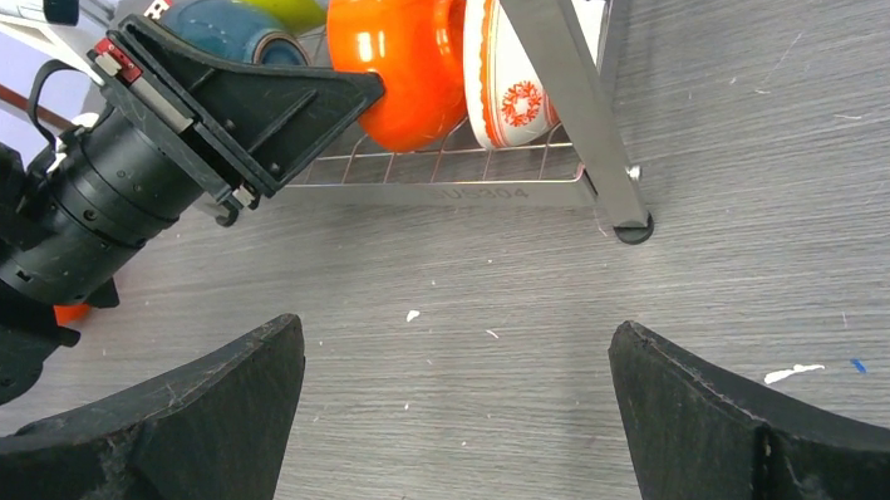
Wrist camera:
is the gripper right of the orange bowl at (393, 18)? yes
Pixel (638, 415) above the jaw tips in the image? No.
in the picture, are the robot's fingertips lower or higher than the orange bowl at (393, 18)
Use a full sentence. In the picture, the robot's fingertips appear lower than the orange bowl at (393, 18).
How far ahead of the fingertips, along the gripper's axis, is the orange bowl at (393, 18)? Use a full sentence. The axial distance from the jaws to the orange bowl at (393, 18) is 8.2 inches.
